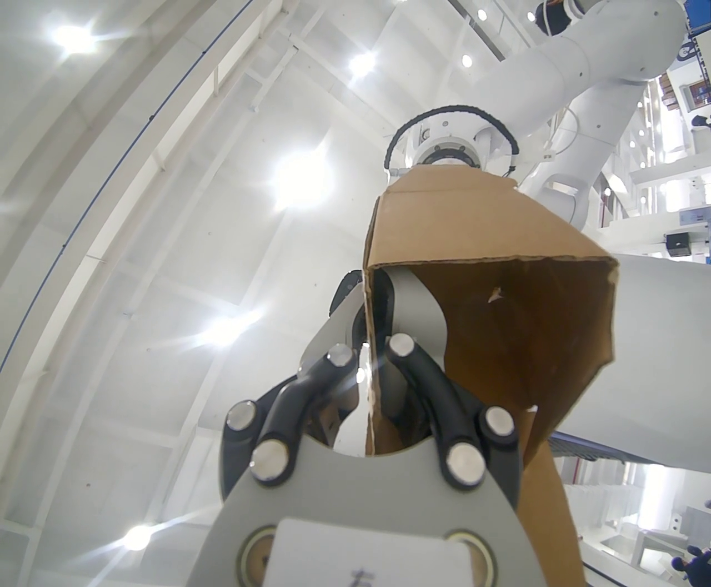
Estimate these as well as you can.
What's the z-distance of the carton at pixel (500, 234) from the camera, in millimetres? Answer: 95
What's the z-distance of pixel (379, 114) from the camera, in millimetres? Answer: 4484
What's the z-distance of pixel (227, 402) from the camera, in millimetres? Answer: 3883
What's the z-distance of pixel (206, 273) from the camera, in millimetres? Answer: 3861
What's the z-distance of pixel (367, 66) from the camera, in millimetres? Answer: 4337
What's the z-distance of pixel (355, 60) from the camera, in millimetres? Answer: 4302
